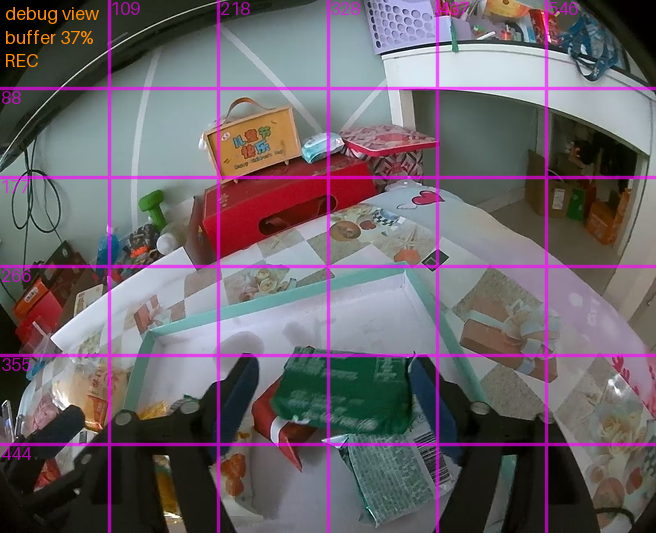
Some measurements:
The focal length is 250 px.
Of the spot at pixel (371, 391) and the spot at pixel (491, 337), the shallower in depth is the spot at pixel (371, 391).
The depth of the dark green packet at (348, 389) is 12.5 cm.
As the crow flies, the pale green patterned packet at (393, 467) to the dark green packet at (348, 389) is 5.3 cm.
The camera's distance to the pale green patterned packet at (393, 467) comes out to 10.9 cm.
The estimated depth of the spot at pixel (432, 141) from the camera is 47.2 cm.
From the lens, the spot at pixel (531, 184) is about 103.1 cm away.
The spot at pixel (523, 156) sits 97.6 cm from the camera.
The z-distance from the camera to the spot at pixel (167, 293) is 31.4 cm.
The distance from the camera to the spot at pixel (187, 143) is 47.4 cm.
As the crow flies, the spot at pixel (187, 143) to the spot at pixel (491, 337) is 69.9 cm.
